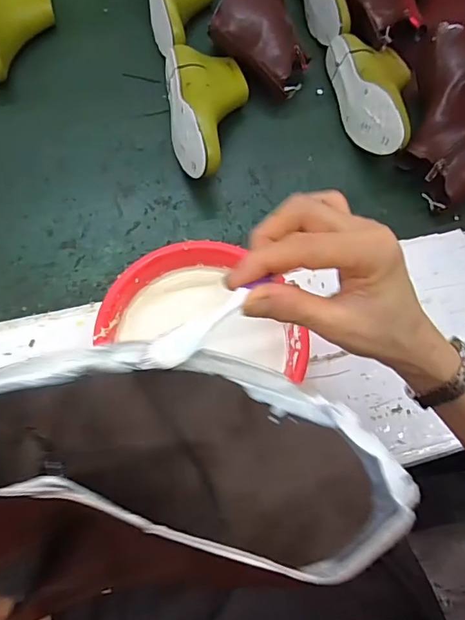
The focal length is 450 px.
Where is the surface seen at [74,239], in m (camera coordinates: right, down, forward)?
(-0.201, -0.089, 0.562)

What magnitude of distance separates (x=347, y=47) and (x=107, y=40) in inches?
15.20

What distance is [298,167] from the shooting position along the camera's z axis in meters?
0.636

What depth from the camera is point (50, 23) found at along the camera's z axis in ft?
2.358

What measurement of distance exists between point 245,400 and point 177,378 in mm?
40

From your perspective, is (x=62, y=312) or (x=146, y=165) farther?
(x=146, y=165)

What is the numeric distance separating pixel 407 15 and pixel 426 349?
2.126 ft

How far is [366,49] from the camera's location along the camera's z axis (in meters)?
0.677

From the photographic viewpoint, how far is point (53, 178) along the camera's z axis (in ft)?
1.986

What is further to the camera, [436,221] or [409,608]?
[436,221]

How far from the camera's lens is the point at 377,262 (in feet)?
0.828

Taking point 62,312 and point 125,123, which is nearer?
point 62,312

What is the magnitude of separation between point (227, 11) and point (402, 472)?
26.10 inches

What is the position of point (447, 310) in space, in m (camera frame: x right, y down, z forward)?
(0.250, 0.001, 0.527)

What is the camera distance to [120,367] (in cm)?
21.1

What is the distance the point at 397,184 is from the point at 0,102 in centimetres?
59.5

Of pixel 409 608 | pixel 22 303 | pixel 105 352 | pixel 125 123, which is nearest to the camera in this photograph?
pixel 105 352

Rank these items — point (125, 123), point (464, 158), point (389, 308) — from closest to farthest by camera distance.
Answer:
point (389, 308), point (464, 158), point (125, 123)

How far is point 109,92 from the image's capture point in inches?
26.61

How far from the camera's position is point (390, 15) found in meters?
0.695

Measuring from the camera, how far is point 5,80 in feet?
2.201

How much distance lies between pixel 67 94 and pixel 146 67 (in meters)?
0.130

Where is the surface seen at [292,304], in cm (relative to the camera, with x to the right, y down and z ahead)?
(3.4, -0.3, 25.5)
